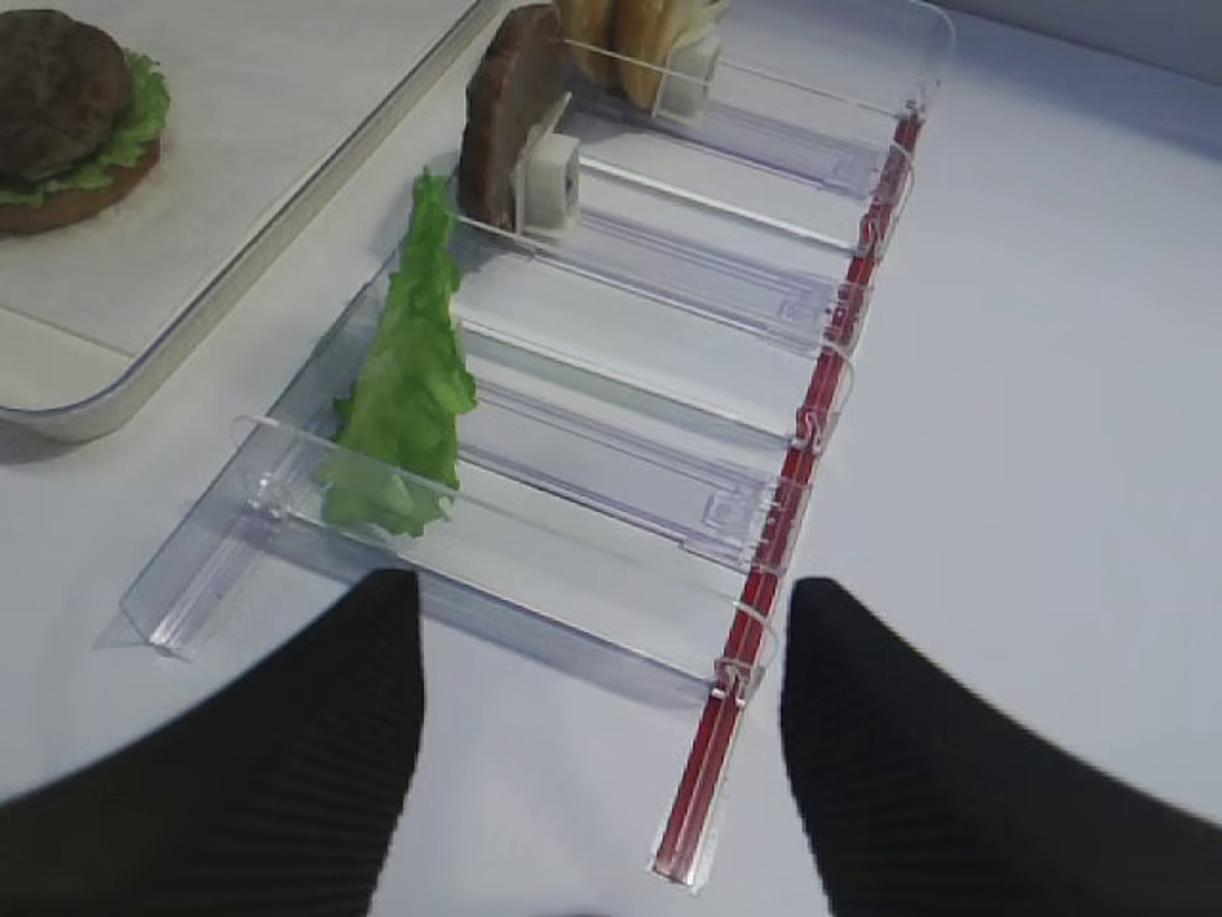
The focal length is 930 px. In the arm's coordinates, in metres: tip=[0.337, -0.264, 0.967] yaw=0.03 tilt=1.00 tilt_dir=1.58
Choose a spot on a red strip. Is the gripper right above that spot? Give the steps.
Red strip: pixel (676, 860)
Spot straight below the gripper: (594, 875)
Error right in the picture ~ 0.023 m
Error up in the picture ~ 0.004 m
Picture right, in the arm's axes = (cos(yaw), sin(yaw)) = (cos(0.03), sin(0.03)) = (1.000, 0.030)
Picture up, in the arm's axes = (-sin(yaw), cos(yaw)) = (-0.030, 1.000)
Move = error right * picture right + error up * picture up = 0.023 * (1.000, 0.030) + 0.004 * (-0.030, 1.000) = (0.023, 0.005) m
New position = tip + move = (0.337, -0.264) + (0.023, 0.005) = (0.360, -0.259) m
Distance to move = sqrt(0.023**2 + 0.005**2) = 0.024 m
Lined up (within 0.02 m)? 0.024 >= 0.02, so no
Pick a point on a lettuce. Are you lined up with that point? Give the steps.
Lettuce: pixel (413, 390)
Spot straight below the gripper: (594, 875)
Error right in the picture ~ -0.056 m
Error up in the picture ~ 0.117 m
Picture right, in the arm's axes = (cos(yaw), sin(yaw)) = (cos(0.03), sin(0.03)) = (1.000, 0.030)
Picture up, in the arm's axes = (-sin(yaw), cos(yaw)) = (-0.030, 1.000)
Move = error right * picture right + error up * picture up = -0.056 * (1.000, 0.030) + 0.117 * (-0.030, 1.000) = (-0.060, 0.115) m
New position = tip + move = (0.337, -0.264) + (-0.060, 0.115) = (0.277, -0.149) m
Distance to move = sqrt((-0.060)**2 + 0.115**2) = 0.130 m
Lined up (within 0.02 m)? 0.130 >= 0.02, so no
